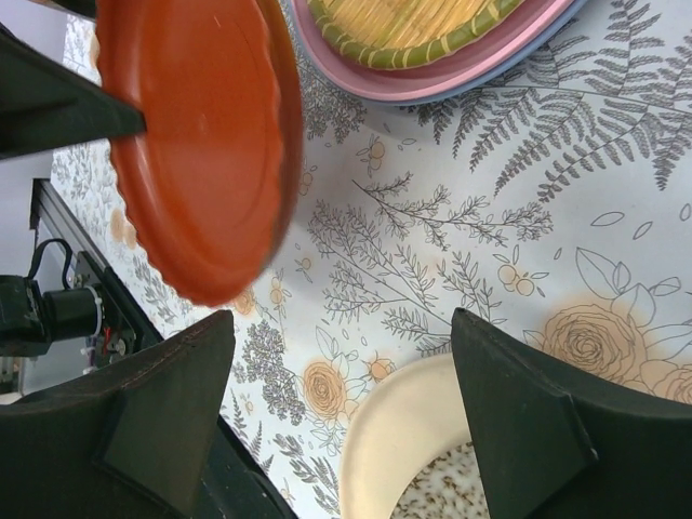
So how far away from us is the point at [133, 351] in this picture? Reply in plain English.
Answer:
I'd say 49.1 centimetres.
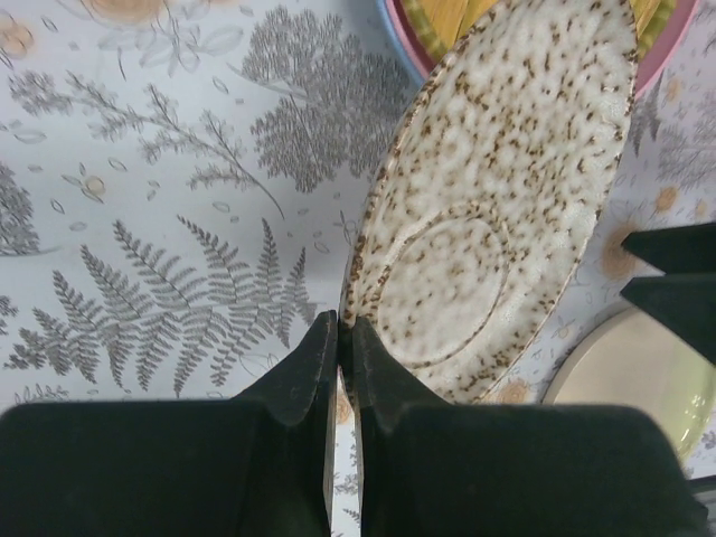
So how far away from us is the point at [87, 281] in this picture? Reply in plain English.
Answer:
I'd say 21.5 centimetres.
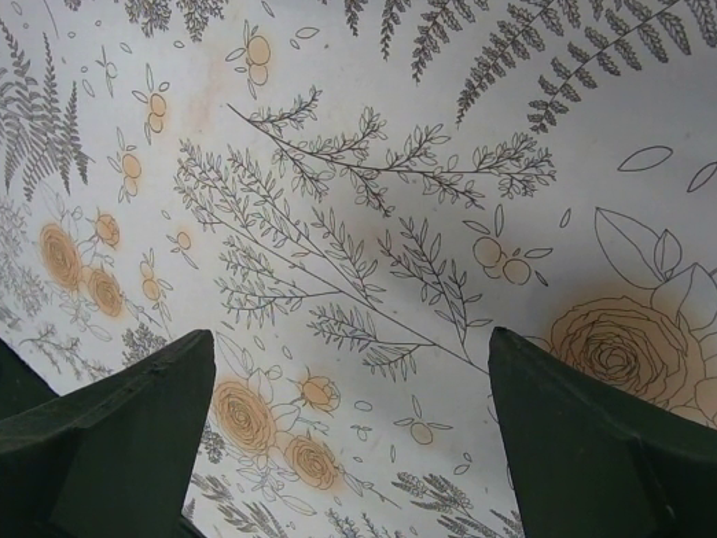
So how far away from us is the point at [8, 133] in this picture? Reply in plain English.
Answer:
I'd say 29.6 centimetres.
